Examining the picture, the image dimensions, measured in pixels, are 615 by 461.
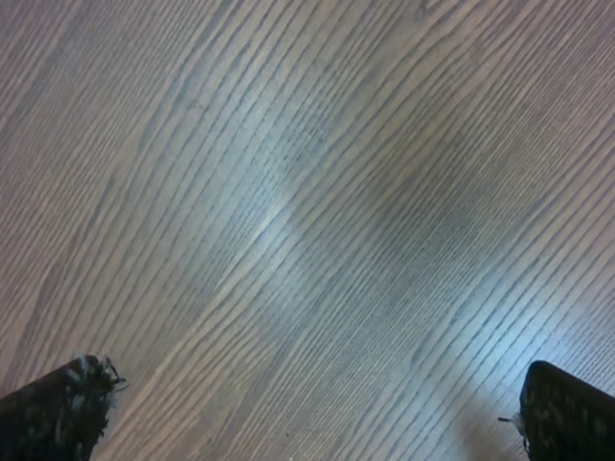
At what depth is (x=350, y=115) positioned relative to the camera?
31.8cm

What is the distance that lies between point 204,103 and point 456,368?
0.30 m

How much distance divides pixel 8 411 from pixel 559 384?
0.10 metres

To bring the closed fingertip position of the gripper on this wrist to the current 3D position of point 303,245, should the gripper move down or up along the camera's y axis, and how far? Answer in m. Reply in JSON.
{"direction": "up", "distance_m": 0.023}

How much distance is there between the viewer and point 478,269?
0.33 metres

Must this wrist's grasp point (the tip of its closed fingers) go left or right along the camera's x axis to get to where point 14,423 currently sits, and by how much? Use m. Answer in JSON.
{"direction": "left", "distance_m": 0.049}

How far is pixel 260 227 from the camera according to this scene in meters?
0.34

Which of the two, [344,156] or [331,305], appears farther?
[331,305]

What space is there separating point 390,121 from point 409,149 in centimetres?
2.6

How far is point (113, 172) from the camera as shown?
33.6 cm

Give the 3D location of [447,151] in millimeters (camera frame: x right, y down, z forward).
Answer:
(109, -61, 318)

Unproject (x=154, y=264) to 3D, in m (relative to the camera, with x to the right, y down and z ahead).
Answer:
(-0.126, 0.028, 0.347)

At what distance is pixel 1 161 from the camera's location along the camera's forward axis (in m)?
0.34

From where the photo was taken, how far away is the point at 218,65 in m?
0.32

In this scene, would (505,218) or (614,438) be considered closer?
(614,438)

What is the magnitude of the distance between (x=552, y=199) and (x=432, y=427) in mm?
217

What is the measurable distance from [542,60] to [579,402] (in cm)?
30.6

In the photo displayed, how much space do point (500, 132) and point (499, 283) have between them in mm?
121

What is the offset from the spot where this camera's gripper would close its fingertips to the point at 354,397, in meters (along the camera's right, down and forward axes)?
(0.038, 0.110, 0.263)

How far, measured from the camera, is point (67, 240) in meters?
0.35

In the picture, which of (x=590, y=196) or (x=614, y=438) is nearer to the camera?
(x=614, y=438)

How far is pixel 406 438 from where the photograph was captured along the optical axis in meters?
0.36

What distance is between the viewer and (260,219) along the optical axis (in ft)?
1.10

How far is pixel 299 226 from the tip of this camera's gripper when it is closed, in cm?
24.3

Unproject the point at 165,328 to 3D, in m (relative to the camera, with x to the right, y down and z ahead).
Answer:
(-0.120, 0.083, 0.357)
